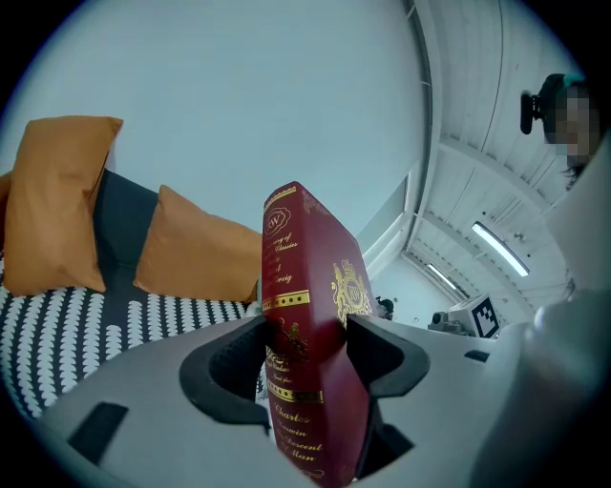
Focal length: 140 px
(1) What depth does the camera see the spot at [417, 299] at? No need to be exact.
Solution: 352 centimetres
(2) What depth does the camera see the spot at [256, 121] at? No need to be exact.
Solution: 43 centimetres
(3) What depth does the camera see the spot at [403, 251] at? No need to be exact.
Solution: 411 centimetres
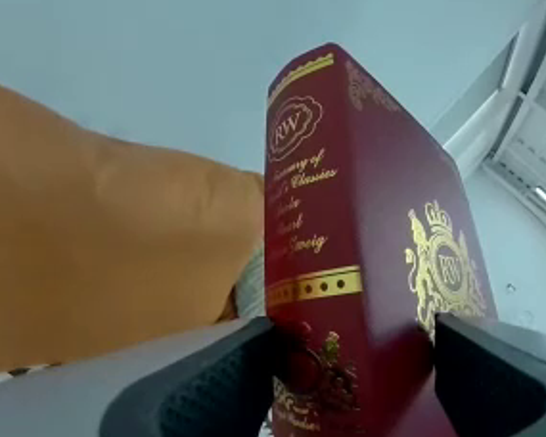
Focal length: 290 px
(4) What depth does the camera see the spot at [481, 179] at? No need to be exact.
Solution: 385 centimetres
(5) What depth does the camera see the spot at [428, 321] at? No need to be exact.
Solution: 10 centimetres
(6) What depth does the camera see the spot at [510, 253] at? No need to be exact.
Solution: 355 centimetres
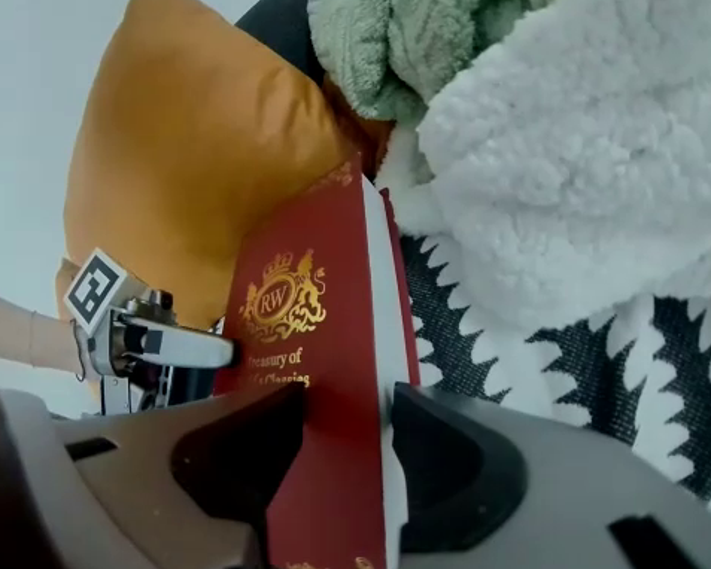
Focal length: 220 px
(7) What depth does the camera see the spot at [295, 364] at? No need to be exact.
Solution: 12 centimetres
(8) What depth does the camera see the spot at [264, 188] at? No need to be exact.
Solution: 22 centimetres
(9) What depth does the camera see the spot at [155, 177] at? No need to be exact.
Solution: 19 centimetres
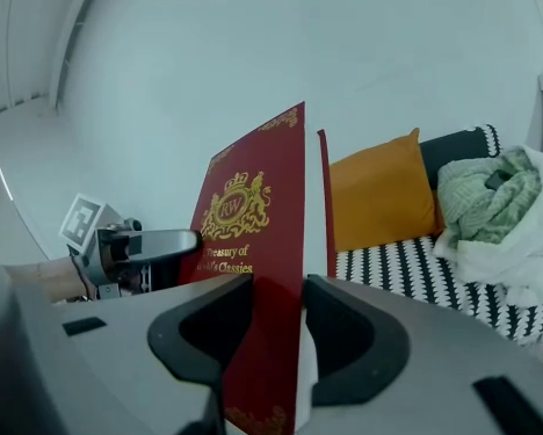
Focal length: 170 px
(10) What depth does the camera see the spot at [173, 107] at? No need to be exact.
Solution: 75 centimetres
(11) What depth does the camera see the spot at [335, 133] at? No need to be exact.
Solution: 62 centimetres
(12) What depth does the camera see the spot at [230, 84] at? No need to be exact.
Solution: 61 centimetres
